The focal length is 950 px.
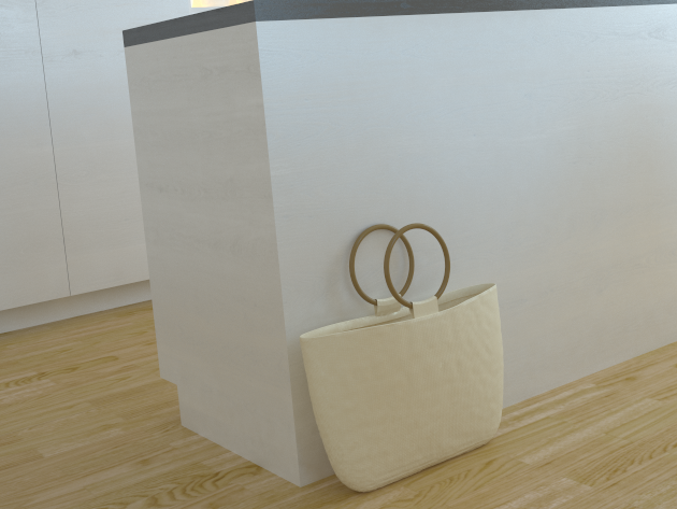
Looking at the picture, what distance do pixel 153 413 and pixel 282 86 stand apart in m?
1.02

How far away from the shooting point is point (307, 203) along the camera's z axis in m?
1.86

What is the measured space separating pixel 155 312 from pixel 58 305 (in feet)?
4.37

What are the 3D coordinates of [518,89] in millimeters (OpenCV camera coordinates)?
(417, -381, 2184)

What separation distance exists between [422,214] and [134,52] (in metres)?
0.78

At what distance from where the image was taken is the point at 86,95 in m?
3.42

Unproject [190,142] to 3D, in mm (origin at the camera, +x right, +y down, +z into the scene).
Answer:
(-319, -242, 2041)

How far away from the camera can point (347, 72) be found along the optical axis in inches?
74.4

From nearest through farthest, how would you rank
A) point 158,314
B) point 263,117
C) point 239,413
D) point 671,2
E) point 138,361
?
point 263,117
point 239,413
point 158,314
point 671,2
point 138,361

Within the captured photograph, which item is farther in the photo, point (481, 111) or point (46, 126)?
point (46, 126)

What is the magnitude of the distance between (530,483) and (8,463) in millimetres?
1158

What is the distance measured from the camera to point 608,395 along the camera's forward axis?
2.27 metres

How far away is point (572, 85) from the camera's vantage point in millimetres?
2291

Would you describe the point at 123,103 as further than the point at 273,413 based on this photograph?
Yes

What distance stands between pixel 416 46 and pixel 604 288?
0.85 m

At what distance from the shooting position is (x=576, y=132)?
232 centimetres

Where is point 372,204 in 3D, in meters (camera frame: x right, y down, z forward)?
(0.07, -0.10, 1.96)

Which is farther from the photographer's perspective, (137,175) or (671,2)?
(137,175)

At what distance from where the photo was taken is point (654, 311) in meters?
2.56

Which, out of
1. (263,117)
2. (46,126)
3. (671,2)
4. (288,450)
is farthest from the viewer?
(46,126)

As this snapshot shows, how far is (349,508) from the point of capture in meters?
1.81

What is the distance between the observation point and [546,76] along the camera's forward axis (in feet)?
7.33

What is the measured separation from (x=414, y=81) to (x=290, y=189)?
38cm
